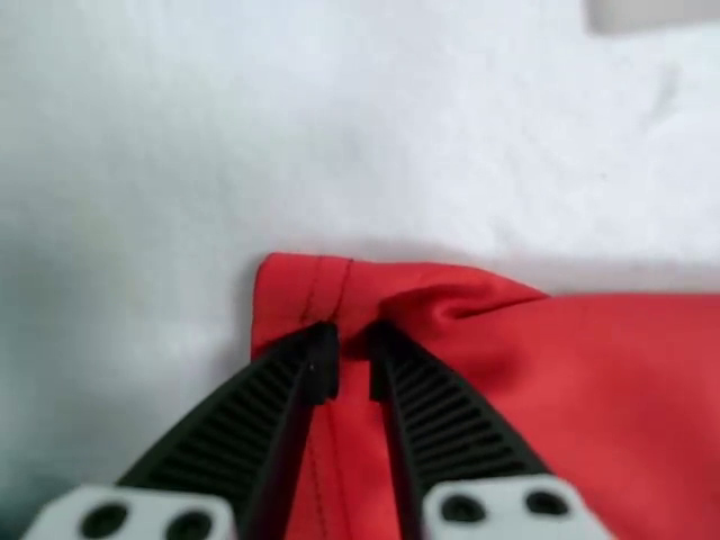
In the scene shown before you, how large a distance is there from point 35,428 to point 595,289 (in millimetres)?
187

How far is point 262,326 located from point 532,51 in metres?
0.104

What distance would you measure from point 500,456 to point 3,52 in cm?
15.2

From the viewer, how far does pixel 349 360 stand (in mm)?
143

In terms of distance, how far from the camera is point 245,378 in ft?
0.353

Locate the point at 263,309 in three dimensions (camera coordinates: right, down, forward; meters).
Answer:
(-0.026, 0.011, 0.141)

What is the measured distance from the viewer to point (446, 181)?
0.145 metres

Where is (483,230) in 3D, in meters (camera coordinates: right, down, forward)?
(0.037, -0.012, 0.150)

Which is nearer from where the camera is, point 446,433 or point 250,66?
point 446,433

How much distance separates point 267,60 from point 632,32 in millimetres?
95

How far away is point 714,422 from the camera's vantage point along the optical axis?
0.145m

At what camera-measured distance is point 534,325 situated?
142mm

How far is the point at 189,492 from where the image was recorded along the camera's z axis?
0.081 m

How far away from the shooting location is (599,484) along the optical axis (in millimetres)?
156

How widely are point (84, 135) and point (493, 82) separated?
11.1 cm

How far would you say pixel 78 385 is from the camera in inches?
6.48

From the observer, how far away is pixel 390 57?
5.26 inches

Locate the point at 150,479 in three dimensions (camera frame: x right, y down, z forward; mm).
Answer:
(-34, 34, 83)

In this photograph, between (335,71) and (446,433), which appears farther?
(335,71)

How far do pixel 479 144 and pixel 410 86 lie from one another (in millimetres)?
25
